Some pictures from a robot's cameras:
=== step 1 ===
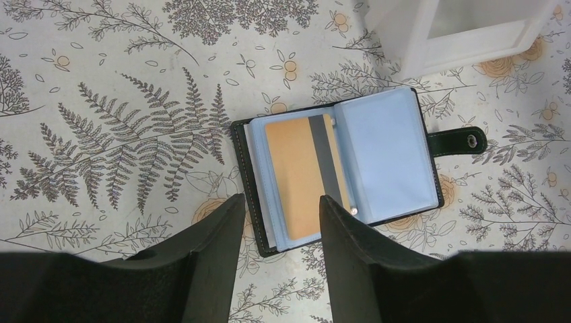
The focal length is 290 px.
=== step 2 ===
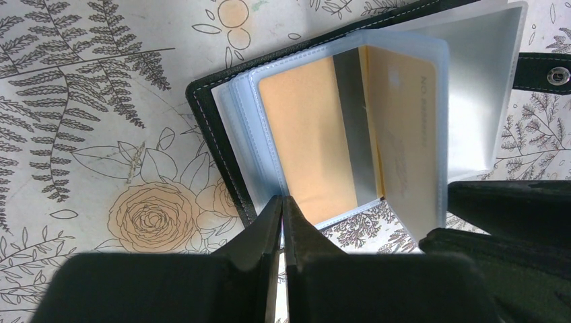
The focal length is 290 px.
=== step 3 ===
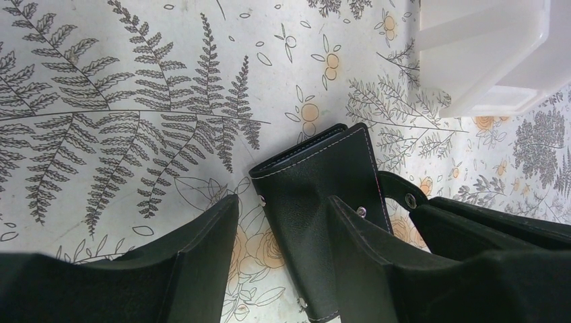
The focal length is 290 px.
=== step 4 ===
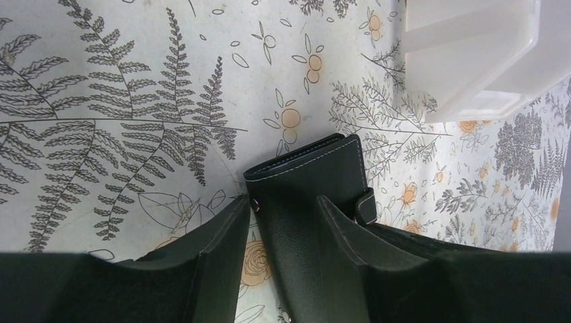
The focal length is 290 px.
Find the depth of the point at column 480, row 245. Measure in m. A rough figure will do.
0.33 metres.

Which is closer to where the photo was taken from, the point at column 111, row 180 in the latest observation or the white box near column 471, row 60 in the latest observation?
The point at column 111, row 180 in the latest observation.

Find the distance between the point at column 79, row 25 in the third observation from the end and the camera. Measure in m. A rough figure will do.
0.10 metres.

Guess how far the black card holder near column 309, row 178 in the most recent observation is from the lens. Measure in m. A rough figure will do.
0.15 metres.

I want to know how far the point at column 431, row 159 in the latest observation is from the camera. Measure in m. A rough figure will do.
0.25 metres.

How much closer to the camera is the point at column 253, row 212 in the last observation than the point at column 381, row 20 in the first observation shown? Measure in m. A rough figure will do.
0.07 metres.

